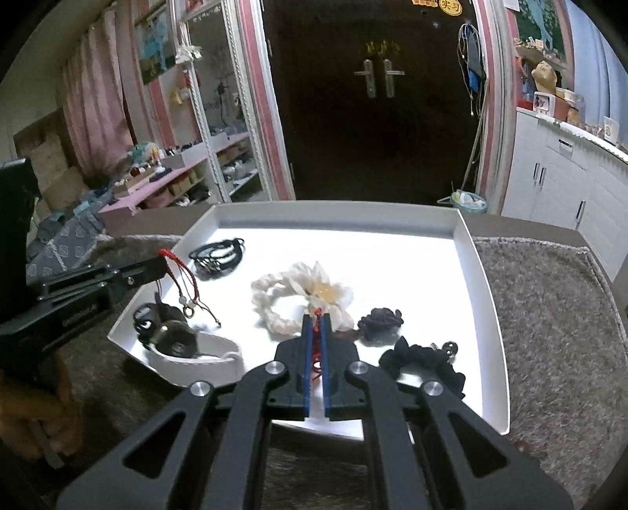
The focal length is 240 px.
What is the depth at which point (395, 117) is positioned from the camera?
1.352 metres

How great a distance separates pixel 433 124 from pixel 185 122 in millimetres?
1746

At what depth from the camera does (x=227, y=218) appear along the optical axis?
336 mm

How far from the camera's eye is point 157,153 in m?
1.324

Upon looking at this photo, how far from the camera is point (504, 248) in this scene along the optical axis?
0.767 ft

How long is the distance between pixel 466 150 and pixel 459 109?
296mm

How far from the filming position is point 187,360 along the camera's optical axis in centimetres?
13.3

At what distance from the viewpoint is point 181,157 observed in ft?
4.193

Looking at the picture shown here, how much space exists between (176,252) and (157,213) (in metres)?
0.300

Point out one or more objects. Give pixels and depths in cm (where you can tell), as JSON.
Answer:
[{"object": "black scrunchie", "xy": [424, 363], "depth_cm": 14.5}, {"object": "white band", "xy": [204, 353]}, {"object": "red bracelet", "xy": [185, 275]}]

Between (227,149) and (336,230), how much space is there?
6.279ft

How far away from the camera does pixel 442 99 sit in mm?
1159

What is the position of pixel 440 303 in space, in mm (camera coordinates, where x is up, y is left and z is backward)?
(-41, -114, -195)

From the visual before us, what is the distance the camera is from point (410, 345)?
170mm

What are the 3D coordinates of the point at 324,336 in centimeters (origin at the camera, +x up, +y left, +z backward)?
(-3.5, -0.4, -10.4)

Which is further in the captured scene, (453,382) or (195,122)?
(195,122)

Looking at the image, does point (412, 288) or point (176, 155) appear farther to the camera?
point (176, 155)
